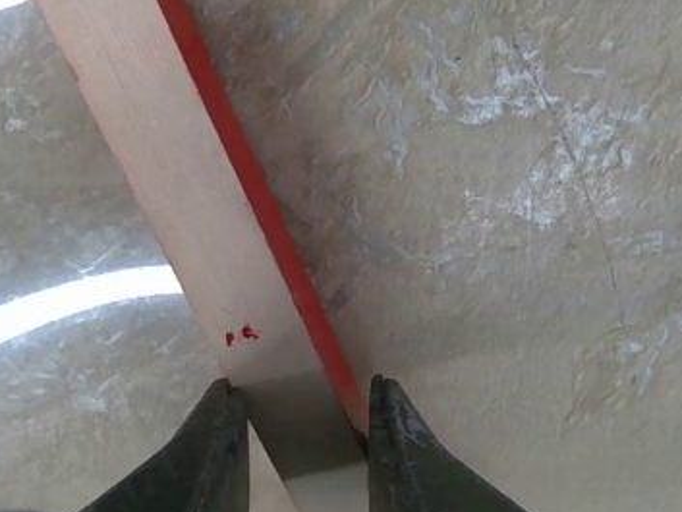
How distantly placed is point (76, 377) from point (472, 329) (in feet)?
0.248

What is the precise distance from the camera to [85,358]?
158 mm

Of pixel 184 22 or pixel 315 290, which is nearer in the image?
pixel 184 22

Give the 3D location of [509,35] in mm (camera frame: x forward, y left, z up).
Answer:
(136, -27, 36)

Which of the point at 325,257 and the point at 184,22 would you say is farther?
the point at 325,257

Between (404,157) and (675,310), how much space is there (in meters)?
0.059

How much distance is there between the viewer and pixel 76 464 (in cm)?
16.7

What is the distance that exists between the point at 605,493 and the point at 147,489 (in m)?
0.114

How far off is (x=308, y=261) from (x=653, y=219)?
6.2cm

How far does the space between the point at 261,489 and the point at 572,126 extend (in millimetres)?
84

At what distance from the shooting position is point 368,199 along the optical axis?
0.147m

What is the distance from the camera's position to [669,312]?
157 mm

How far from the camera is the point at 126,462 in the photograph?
16.7 cm

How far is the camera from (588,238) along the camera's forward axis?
151mm

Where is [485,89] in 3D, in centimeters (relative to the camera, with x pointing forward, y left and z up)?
(14.0, -2.4, 2.8)

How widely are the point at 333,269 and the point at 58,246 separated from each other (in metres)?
0.049

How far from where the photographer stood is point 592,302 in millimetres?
156

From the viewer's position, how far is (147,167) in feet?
0.427

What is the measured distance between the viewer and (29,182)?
14.4 centimetres

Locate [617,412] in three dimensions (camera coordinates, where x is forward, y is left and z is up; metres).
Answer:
(0.165, -0.054, -0.031)
